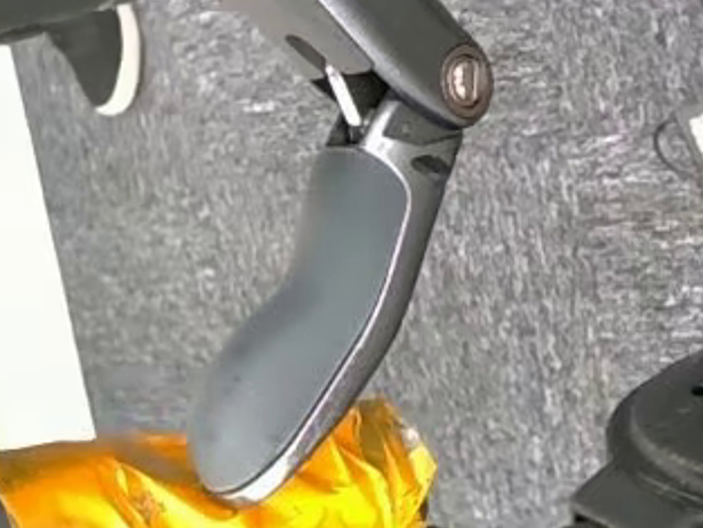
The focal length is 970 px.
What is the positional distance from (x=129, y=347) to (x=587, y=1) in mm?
838

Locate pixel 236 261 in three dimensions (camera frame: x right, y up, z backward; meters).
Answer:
(-0.134, 0.005, -1.178)

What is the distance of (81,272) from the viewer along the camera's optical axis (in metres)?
1.399

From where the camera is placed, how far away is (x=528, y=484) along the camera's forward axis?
959 millimetres

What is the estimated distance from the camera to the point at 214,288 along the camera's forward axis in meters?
1.219

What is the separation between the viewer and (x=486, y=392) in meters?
0.963

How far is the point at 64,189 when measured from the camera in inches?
54.21

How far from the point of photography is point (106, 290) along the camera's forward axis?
137.3cm

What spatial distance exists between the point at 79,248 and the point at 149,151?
22.8 centimetres

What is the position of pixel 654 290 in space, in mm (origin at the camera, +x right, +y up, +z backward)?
(258, -22, -809)

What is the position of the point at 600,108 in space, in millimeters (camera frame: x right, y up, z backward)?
(212, 131, -799)

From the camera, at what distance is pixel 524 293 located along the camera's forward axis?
900mm

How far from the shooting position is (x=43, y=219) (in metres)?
1.462

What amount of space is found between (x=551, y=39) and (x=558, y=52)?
0.013 m

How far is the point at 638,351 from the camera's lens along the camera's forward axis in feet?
2.736

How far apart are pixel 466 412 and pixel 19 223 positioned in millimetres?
783

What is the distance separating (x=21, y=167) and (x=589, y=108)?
36.80 inches

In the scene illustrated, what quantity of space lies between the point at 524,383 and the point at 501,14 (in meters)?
0.347
